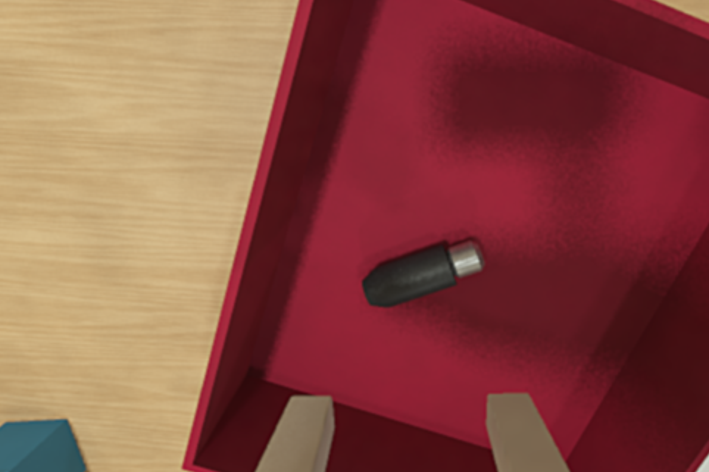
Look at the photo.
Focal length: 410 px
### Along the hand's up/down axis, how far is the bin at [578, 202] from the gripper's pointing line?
You need 2.7 cm up.

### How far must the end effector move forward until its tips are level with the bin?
About 9.7 cm.

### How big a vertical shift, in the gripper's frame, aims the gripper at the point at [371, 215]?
Roughly 2.0 cm up.

